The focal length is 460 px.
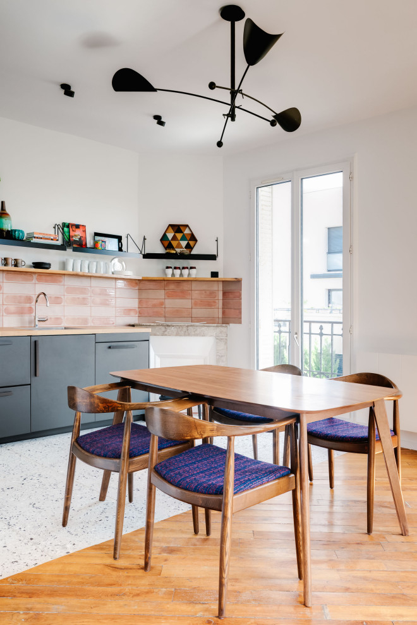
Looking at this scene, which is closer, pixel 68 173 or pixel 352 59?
pixel 352 59

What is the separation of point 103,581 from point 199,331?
10.2 ft

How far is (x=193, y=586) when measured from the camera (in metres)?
1.81

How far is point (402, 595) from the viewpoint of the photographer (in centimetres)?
177

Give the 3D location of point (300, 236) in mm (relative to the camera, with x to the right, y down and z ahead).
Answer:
(904, -749, 4543)

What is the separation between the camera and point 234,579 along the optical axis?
6.09 feet

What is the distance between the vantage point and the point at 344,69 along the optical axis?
326 centimetres

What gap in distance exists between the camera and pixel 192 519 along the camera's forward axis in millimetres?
2406

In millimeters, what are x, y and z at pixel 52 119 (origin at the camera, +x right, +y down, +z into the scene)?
(-1425, -1772, 4227)

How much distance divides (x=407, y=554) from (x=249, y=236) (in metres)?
3.47

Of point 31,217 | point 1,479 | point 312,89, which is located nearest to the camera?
point 1,479

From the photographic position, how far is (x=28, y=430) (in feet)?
12.3

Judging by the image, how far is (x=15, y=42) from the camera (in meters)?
2.94

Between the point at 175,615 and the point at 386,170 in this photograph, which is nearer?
the point at 175,615

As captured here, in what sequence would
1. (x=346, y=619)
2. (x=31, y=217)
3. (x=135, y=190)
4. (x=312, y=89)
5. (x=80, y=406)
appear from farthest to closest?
(x=135, y=190), (x=31, y=217), (x=312, y=89), (x=80, y=406), (x=346, y=619)

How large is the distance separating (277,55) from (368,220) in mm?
1651

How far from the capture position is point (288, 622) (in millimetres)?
1607

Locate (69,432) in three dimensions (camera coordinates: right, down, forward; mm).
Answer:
(-1232, 1059, 4086)

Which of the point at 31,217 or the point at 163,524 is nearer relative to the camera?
the point at 163,524

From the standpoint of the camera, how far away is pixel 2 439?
3658 mm

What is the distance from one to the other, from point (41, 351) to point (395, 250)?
308 centimetres

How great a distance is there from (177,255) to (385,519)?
3.35m

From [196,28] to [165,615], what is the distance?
3.01 metres
